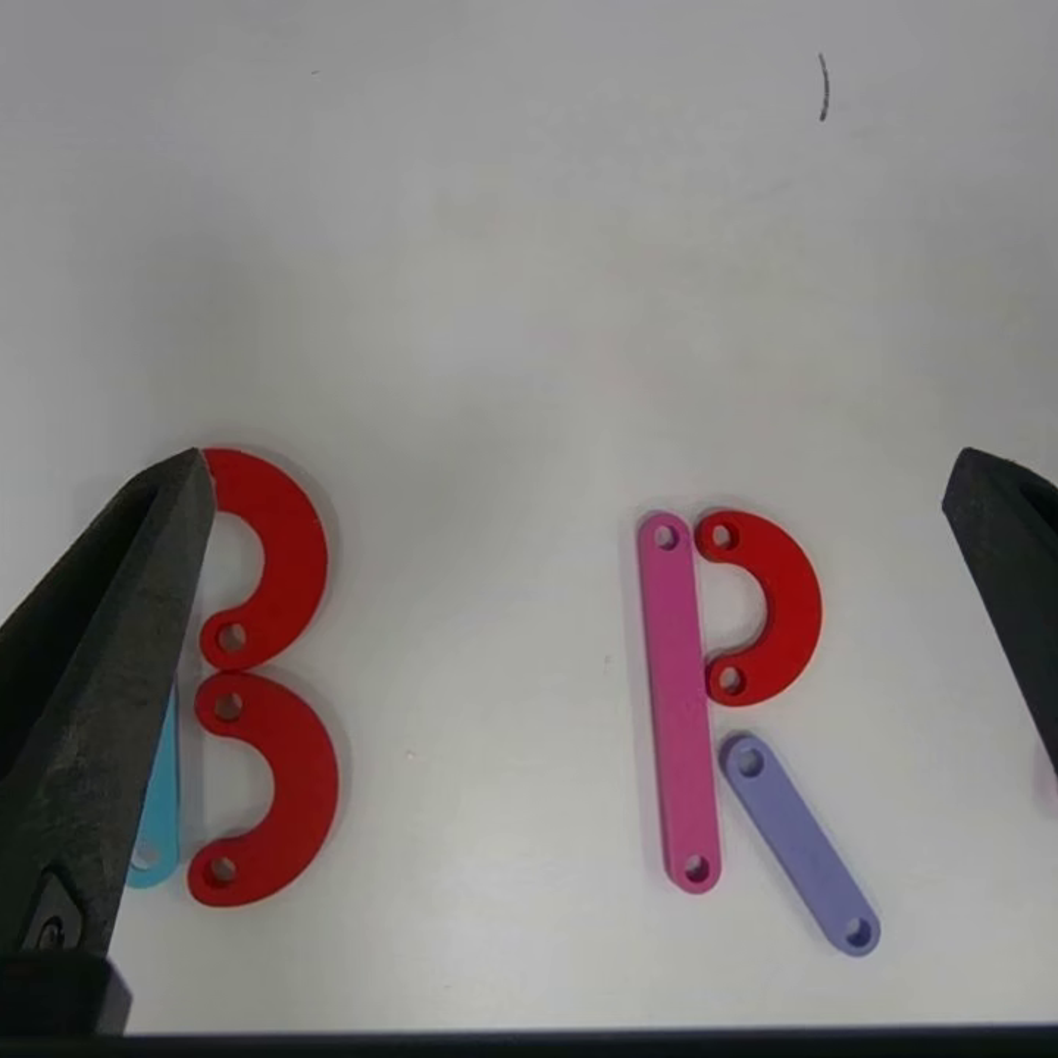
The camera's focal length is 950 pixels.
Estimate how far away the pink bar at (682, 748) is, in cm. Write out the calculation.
Real size ≈ 13.2 cm
Edges: (662, 511), (695, 892)
Size in the image = sqrt((695 - 662)^2 + (892 - 511)^2) = 382 px
Depth = focal length * real size / size in the image = 950 * 13.2 / 382 = 32.8 cm
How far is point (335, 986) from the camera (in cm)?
30.3
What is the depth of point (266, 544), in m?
0.312
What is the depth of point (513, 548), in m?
0.331
